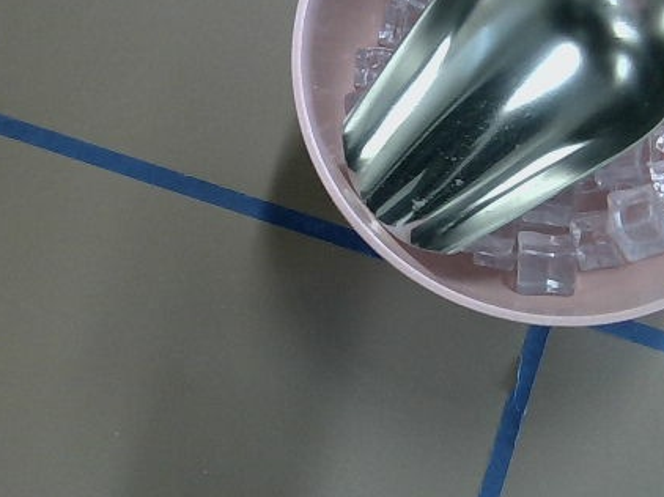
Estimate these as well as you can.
The z-distance from the camera to the spot at pixel (55, 33) is 37 cm.
The range from the camera to the spot at pixel (217, 290) is 36 cm.
Along the camera's viewing axis, the spot at pixel (181, 442) is 36 cm out.
The spot at pixel (114, 419) appears at a camera distance of 36 cm.
Seen from the camera, the spot at pixel (288, 485) lies at a depth of 35 cm.
Measured from the camera, the spot at pixel (535, 436) is 35 cm away.
Measured from the camera, the spot at pixel (126, 120) is 37 cm away.
